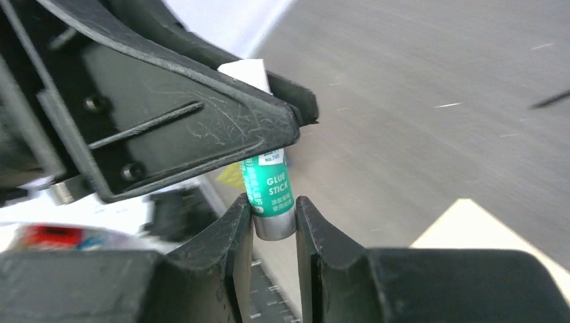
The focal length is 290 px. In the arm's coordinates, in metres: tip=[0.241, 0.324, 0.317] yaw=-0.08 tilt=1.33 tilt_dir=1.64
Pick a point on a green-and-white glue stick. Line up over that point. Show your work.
Green-and-white glue stick: at (264, 168)
Spot straight below the gripper: (275, 200)
Gap right in the picture ≈ 0.018 m (measured parallel to the ground, though from here the point appears left of the landing spot)
Gap up in the picture ≈ 0.000 m
Picture right, in the arm's axes = (cos(yaw), sin(yaw)) = (cos(-0.08), sin(-0.08)) = (0.997, -0.080)
Picture up, in the arm's axes = (-sin(yaw), cos(yaw)) = (0.080, 0.997)
Move = gap right · picture right + gap up · picture up = 0.018 · (0.997, -0.080) + 0.000 · (0.080, 0.997) = (0.018, -0.001) m
Goal = tip + move = (0.241, 0.324) + (0.018, -0.001) = (0.259, 0.323) m
Length of the move = √(0.018² + (-0.001)²) = 0.018 m
Lined up before moving (within 0.02 m)? 0.018 < 0.02, so yes
